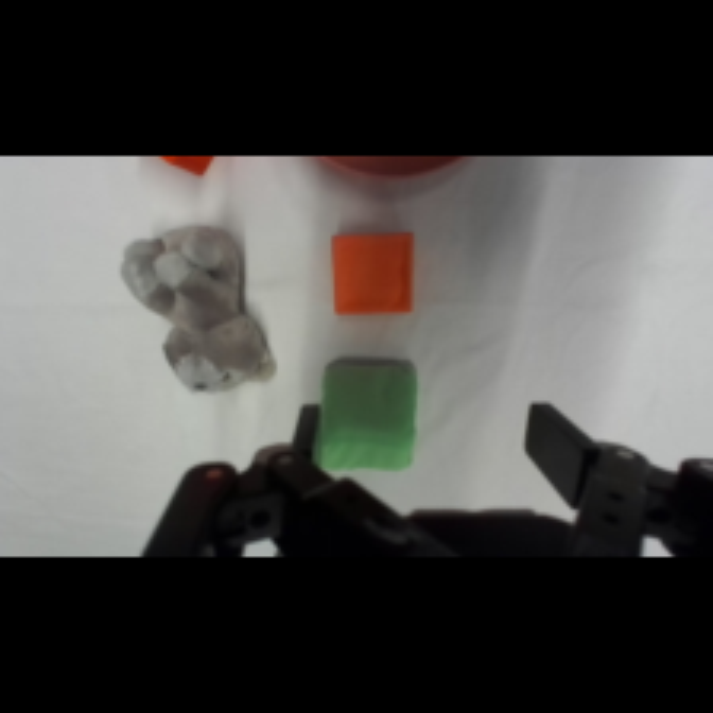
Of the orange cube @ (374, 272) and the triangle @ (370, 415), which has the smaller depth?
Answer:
orange cube
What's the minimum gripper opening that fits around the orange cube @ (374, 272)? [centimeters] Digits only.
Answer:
5.6
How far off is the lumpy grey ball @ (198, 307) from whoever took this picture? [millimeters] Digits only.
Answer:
281
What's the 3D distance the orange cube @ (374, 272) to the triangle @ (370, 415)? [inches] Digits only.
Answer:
4.6
